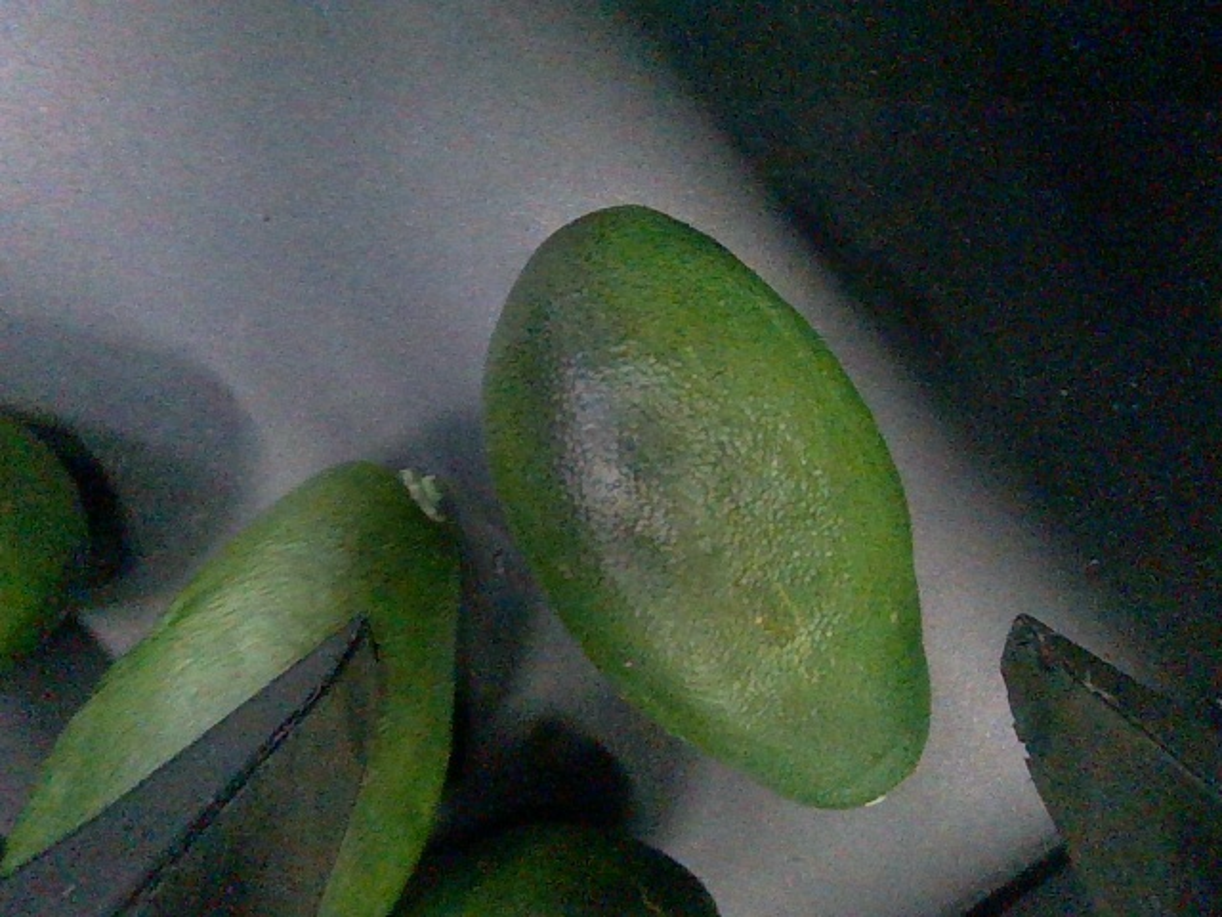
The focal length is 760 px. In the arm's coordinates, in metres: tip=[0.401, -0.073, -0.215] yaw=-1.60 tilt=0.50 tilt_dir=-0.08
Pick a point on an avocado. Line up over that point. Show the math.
Avocado: at (697, 478)
Going straight down, the gripper lands at: (671, 638)
Offset right in the image ≈ 0.001 m
Offset up in the image ≈ 0.022 m
Image right, in the arm's axes = (cos(yaw), sin(yaw)) = (cos(-1.60), sin(-1.60)) = (-0.029, -1.000)
Image up, in the arm's axes = (-sin(yaw), cos(yaw)) = (1.000, -0.029)
Move = offset right × image right + offset up × image up = 0.001 × (-0.029, -1.000) + 0.022 × (1.000, -0.029) = (0.022, -0.002) m
New position = tip + move = (0.401, -0.073) + (0.022, -0.002) = (0.423, -0.075) m
Distance to move = √(0.022² + (-0.002)²) = 0.022 m
Lined up before moving (within 0.02 m)? 0.022 ≥ 0.02, so no
